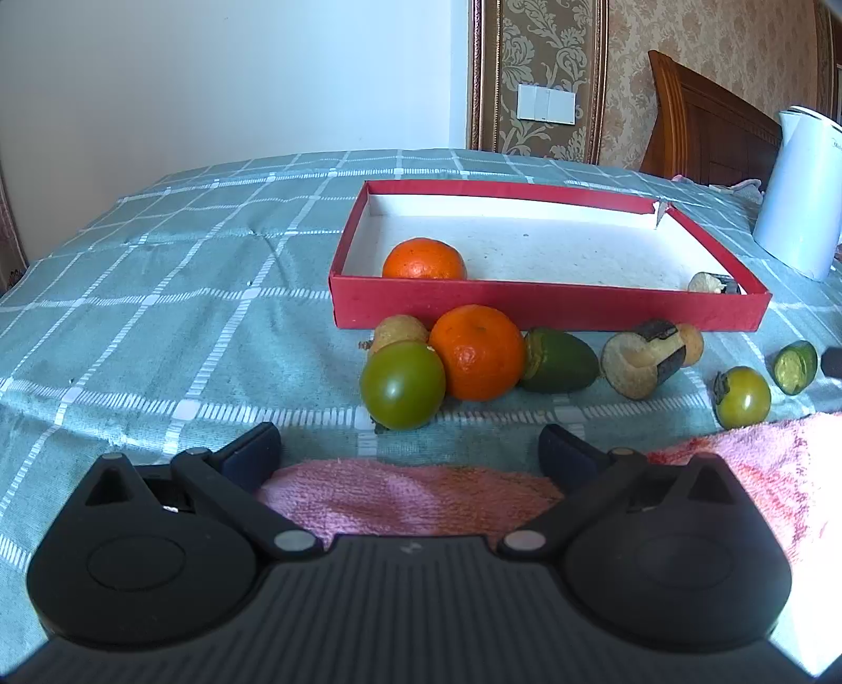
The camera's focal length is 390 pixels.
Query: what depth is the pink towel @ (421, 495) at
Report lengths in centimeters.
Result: Roughly 11.7 cm
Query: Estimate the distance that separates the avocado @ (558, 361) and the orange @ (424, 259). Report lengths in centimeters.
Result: Roughly 8.5 cm
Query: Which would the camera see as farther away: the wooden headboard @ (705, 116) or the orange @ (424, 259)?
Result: The wooden headboard
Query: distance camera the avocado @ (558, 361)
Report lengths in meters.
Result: Roughly 0.166 m
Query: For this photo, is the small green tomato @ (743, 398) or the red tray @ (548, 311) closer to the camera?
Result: The small green tomato
